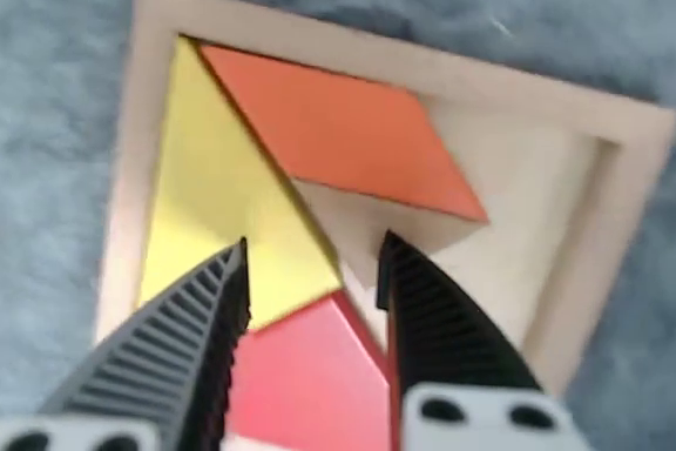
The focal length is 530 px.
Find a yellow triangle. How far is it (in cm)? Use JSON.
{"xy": [217, 182], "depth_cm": 12.8}
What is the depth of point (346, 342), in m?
0.137
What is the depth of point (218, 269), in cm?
11.3
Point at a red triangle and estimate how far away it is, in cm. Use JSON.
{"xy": [310, 382], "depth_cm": 14.1}
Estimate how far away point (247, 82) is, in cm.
12.1
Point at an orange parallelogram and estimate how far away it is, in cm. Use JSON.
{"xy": [339, 128], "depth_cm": 12.2}
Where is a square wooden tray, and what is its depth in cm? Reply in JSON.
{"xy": [627, 182], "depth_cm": 12.5}
